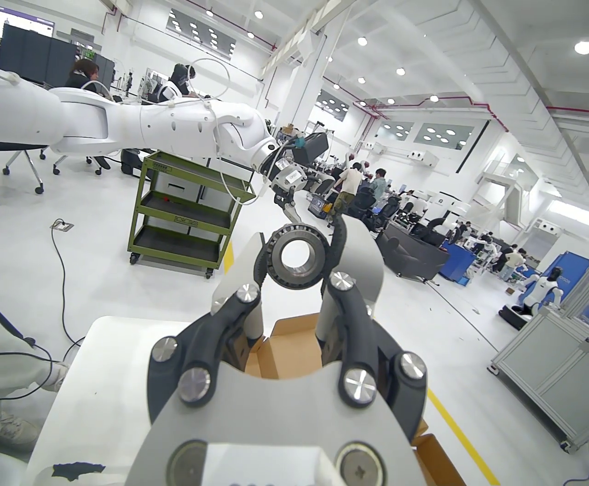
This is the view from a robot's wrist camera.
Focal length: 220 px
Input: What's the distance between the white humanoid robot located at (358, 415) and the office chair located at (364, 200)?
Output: around 3.801 m
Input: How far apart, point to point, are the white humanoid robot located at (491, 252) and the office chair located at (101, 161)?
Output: around 7.287 m
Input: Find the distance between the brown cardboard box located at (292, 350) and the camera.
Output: around 0.575 m
